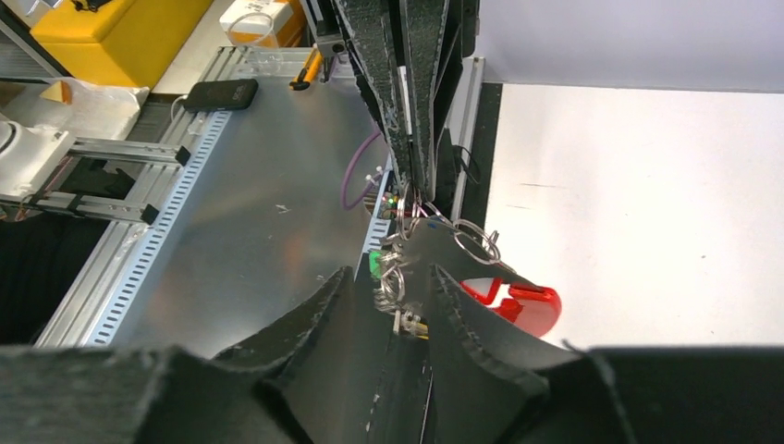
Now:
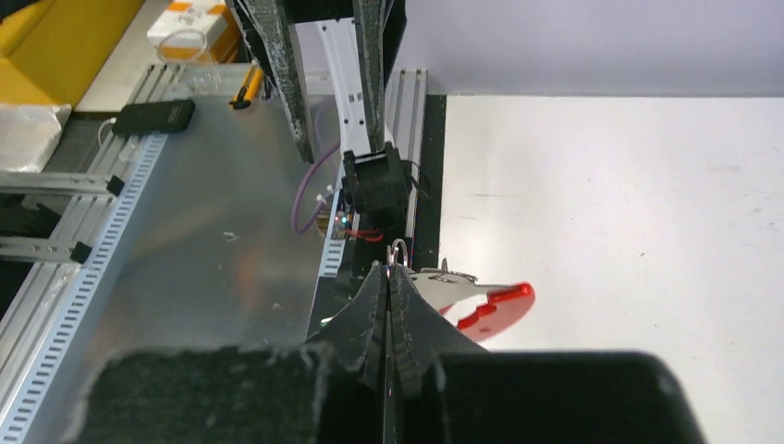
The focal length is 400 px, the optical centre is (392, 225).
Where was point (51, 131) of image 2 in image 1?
[131, 111]
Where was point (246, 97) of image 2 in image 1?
[305, 79]
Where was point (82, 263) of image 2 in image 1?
[150, 224]
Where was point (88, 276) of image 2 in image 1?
[154, 236]
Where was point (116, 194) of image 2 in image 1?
[183, 164]
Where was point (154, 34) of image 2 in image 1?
[226, 20]
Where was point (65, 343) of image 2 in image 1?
[131, 294]
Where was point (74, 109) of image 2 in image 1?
[151, 91]
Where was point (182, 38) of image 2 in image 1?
[251, 23]
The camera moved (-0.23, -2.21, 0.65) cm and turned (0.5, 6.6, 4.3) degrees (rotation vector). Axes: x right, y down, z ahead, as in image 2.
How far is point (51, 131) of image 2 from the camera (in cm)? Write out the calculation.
In image 1: (131, 111)
Lens distortion: small
Corrected for the turn = (131, 111) rotated by (-0.5, -6.6, -4.3) degrees = (52, 128)
Disparity in y = 128 - 131 = -3 px, too small to triangulate
Depth by eye ~ 187.7 cm
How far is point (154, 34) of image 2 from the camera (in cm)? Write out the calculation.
In image 1: (226, 20)
Lens distortion: small
Corrected for the turn = (226, 20) rotated by (-0.5, -6.6, -4.3) degrees = (154, 28)
Disparity in y = 28 - 34 = -6 px, too small to triangulate
Depth by eye ~ 110.6 cm
